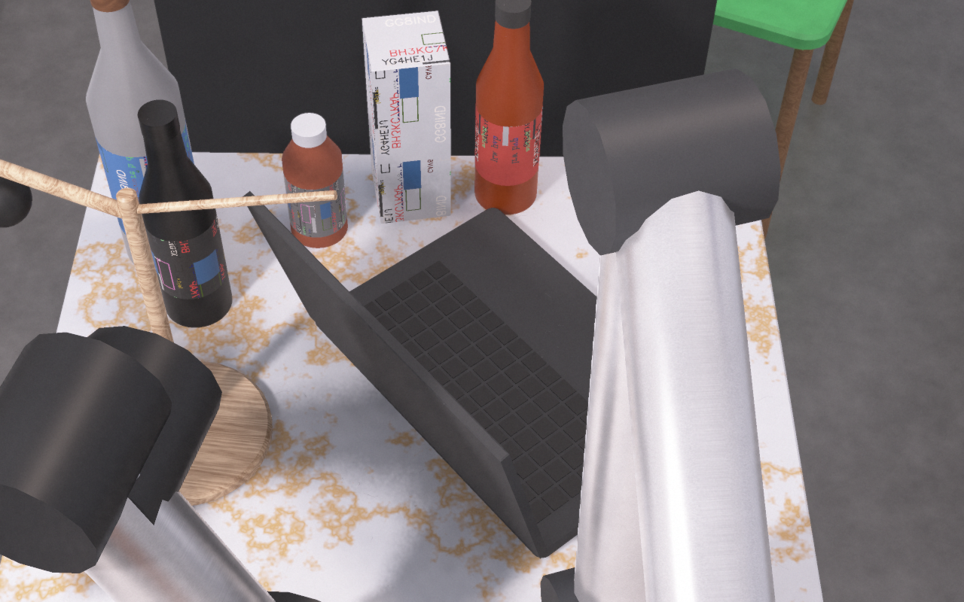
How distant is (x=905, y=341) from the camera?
2.346m

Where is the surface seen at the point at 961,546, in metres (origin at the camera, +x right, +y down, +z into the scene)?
(0.707, 0.363, 2.106)

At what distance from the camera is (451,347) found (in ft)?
4.058

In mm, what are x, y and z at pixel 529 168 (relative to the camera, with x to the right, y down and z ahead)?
(43, -122, 1315)

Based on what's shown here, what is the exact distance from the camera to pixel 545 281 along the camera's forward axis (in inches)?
50.64

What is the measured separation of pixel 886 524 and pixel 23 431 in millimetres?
1652

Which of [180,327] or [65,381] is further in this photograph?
[180,327]

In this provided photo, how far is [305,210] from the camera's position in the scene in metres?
1.285

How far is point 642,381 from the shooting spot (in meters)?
0.630

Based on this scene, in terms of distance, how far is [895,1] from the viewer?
2896 millimetres

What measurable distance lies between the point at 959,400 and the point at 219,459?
147.8cm

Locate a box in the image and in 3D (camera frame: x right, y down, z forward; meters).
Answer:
(409, 115), at (-0.063, -0.161, 1.242)

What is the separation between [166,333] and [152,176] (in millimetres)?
141

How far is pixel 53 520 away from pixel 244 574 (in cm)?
16.8

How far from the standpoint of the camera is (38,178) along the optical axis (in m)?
0.959

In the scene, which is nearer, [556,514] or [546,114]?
[556,514]

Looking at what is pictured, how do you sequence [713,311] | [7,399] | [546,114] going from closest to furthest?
[713,311]
[7,399]
[546,114]

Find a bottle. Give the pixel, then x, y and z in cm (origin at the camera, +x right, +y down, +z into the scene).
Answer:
(315,173), at (-14.6, -11.2, 125.1)

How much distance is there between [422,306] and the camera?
4.150 ft
